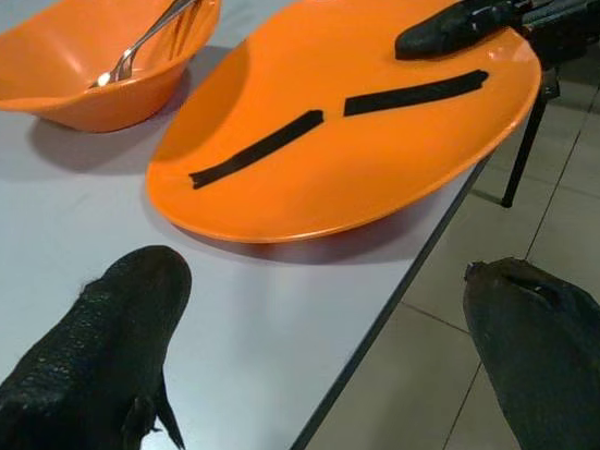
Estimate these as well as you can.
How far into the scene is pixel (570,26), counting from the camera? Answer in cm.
23.2 centimeters
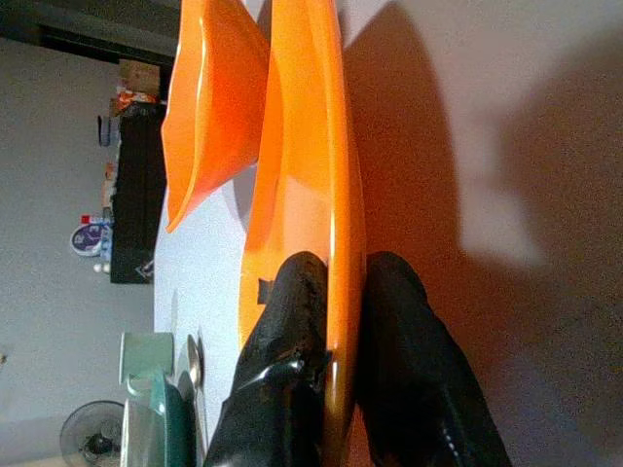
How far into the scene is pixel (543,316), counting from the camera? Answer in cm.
8.0 centimeters
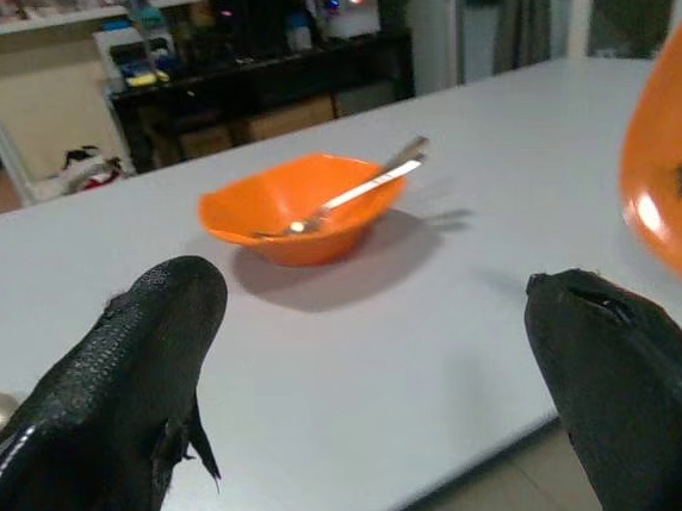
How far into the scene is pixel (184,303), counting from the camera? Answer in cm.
7.9 centimeters
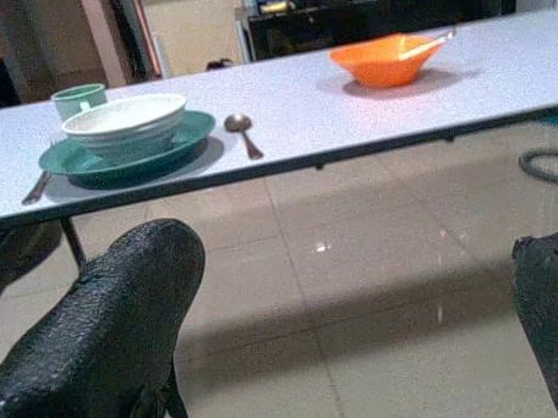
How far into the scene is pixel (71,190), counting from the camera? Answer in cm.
62.9 centimeters
